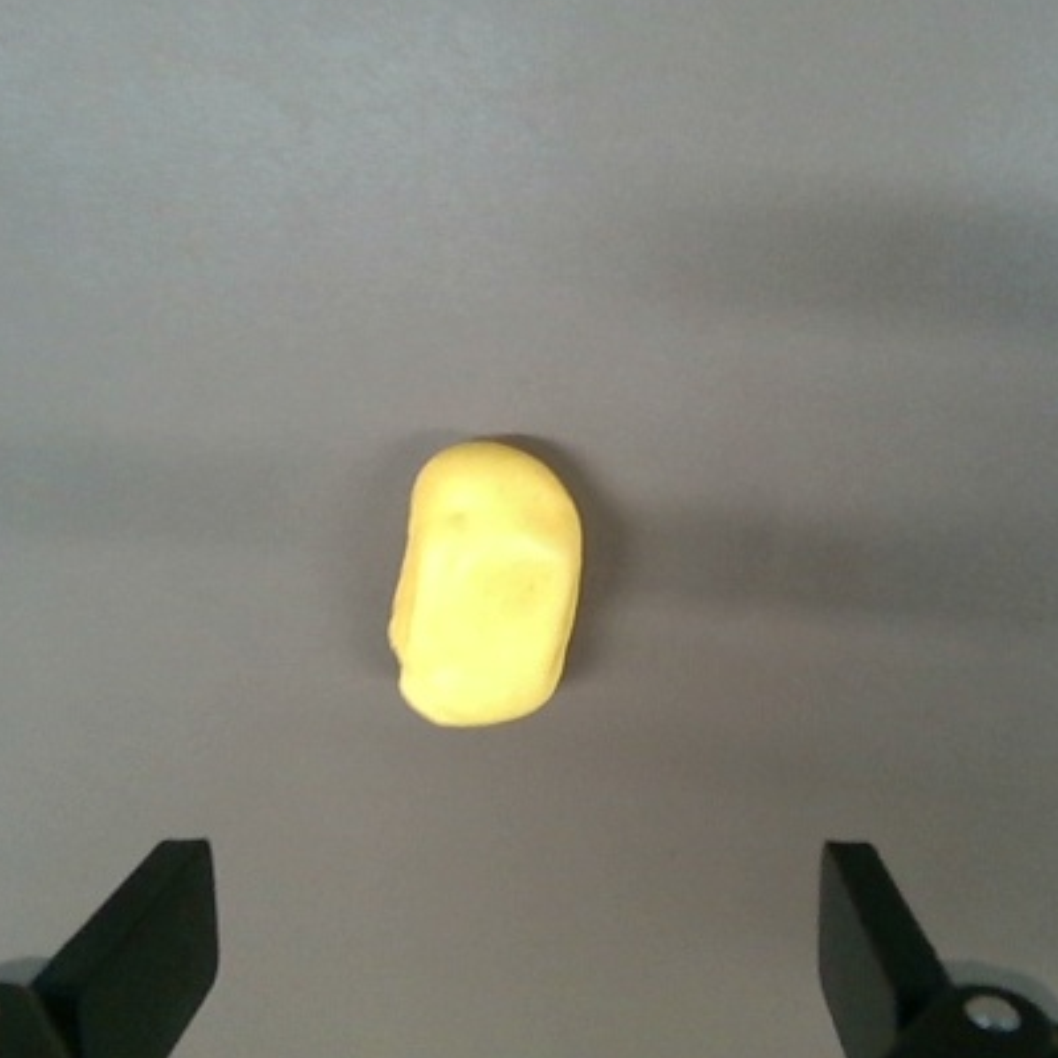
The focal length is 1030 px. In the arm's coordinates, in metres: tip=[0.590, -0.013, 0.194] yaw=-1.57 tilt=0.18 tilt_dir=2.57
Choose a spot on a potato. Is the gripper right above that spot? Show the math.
Potato: pixel (489, 587)
Going straight down, the gripper lands at: (605, 577)
Error right in the image ~ -0.030 m
Error up in the image ~ 0.011 m
Image right, in the arm's axes = (cos(yaw), sin(yaw)) = (cos(-1.57), sin(-1.57)) = (0.001, -1.000)
Image up, in the arm's axes = (-sin(yaw), cos(yaw)) = (1.000, 0.001)
Move = error right * image right + error up * image up = -0.030 * (0.001, -1.000) + 0.011 * (1.000, 0.001) = (0.011, 0.030) m
New position = tip + move = (0.590, -0.013) + (0.011, 0.030) = (0.601, 0.017) m
Distance to move = sqrt(0.011**2 + 0.030**2) = 0.032 m
Lined up (within 0.02 m)? 0.032 >= 0.02, so no
